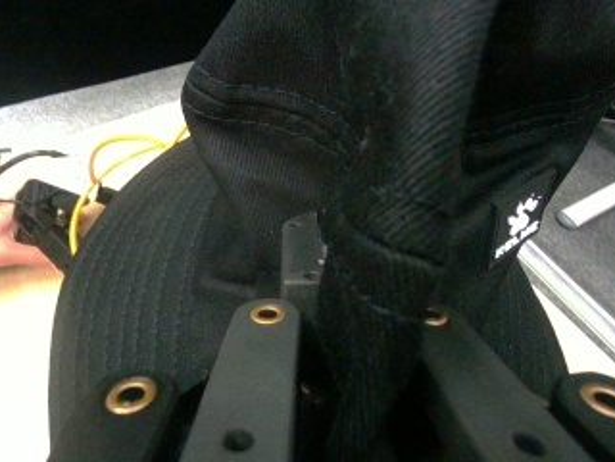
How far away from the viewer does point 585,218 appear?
142.3cm

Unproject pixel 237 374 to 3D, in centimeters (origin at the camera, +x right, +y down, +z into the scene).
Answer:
(-1.0, 2.1, 6.0)

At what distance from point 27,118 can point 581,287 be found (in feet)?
5.953

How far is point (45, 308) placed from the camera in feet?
1.433

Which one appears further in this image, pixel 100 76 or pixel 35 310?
pixel 100 76

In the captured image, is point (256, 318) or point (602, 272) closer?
point (256, 318)

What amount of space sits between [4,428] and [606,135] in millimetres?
2102

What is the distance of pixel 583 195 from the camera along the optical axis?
4.985 ft

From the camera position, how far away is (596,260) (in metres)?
1.373

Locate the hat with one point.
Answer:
[375,174]

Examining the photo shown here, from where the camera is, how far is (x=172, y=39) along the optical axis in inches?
57.18

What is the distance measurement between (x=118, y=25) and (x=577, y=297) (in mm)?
1622

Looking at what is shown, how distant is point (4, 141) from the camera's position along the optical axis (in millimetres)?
1233

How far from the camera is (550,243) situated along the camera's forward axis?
1.386 metres

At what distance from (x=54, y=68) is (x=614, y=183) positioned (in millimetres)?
1941

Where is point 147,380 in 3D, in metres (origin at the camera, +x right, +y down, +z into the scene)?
(-0.024, 0.022, 0.060)

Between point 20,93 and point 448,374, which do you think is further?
point 20,93

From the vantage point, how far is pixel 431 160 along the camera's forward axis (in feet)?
0.188

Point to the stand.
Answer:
[104, 164]
